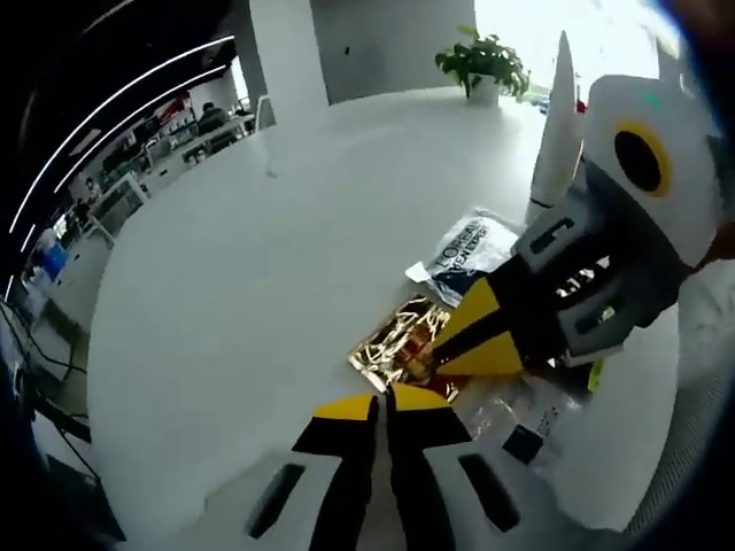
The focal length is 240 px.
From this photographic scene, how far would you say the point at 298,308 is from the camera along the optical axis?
0.555 ft

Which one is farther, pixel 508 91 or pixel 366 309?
pixel 508 91

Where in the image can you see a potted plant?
(486, 64)

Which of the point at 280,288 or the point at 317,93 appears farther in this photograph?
the point at 317,93

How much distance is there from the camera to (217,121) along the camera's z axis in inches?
74.37

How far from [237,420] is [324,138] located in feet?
1.699

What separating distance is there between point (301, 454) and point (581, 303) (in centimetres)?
11.9

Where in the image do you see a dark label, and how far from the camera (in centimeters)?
[524,444], 8.6 centimeters

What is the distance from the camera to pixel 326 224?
0.764ft

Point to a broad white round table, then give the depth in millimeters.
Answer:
(230,265), 214 millimeters

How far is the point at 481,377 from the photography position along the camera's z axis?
0.119m

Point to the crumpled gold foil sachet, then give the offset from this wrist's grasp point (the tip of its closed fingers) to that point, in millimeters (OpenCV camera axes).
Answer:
[396, 343], offset (17, -10, 17)

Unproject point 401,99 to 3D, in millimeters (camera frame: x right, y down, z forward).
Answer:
(110, -688, 767)

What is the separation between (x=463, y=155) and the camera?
0.318 metres

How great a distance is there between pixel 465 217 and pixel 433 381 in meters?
0.153

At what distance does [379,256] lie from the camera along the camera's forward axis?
7.59 inches

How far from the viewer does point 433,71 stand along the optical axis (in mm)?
1817

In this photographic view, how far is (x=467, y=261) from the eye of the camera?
0.567ft

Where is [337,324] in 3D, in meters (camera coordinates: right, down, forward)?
(-0.024, 0.032, 0.156)

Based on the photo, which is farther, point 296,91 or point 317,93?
point 317,93

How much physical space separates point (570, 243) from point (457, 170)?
23.3 centimetres
